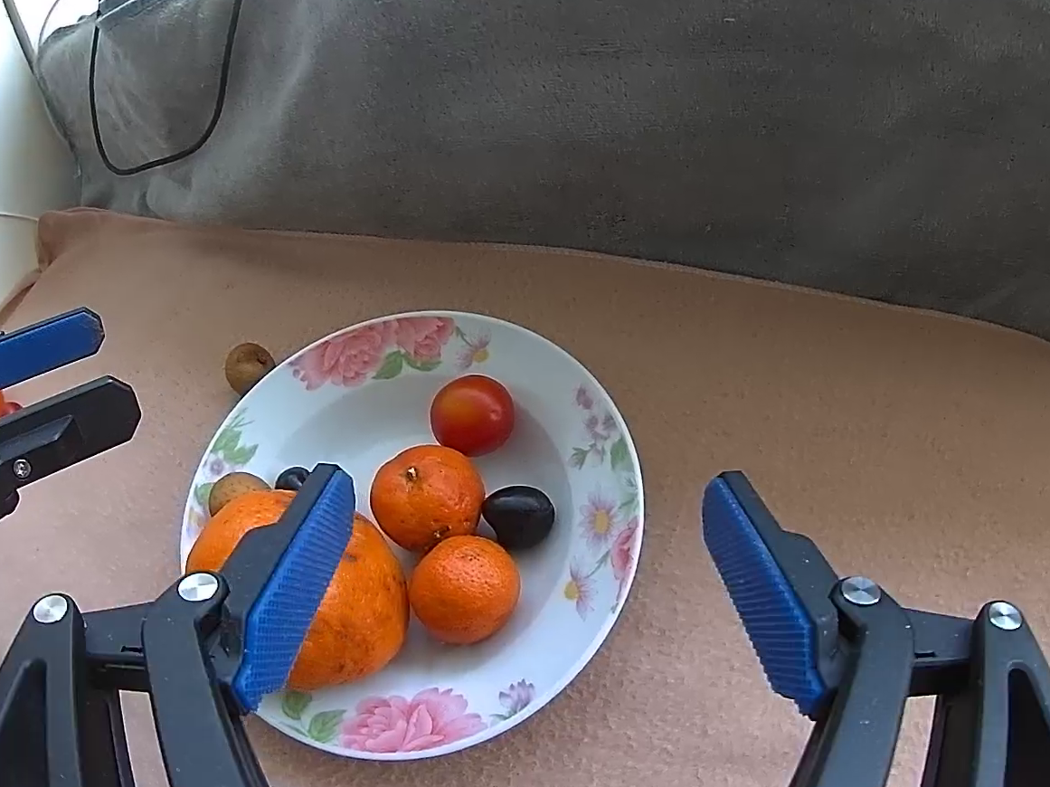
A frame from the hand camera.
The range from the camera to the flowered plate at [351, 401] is 235mm.
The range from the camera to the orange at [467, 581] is 154mm.
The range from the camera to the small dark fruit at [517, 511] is 184mm.
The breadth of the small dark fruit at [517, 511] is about 22mm.
